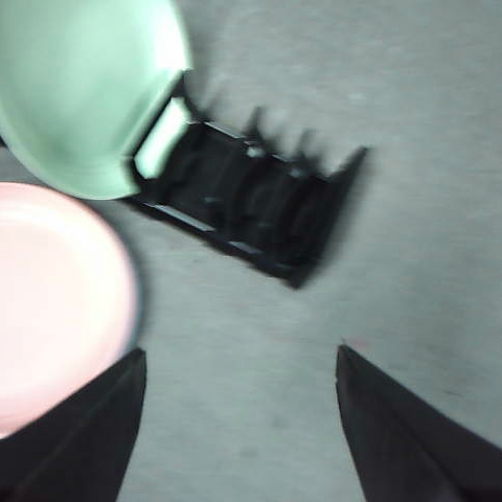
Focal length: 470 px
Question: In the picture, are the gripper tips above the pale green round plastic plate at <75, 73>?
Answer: no

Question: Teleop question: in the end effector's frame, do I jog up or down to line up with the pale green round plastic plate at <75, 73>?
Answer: up

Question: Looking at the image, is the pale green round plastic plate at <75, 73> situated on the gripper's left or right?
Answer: left

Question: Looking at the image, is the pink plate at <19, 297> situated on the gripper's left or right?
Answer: left

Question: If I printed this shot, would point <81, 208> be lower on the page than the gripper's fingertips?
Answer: no

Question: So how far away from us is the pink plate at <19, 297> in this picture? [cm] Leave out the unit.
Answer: 39.0

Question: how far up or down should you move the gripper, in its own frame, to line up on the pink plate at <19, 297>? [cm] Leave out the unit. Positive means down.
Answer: 10.6

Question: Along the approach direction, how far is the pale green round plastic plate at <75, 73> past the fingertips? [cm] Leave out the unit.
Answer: 30.3

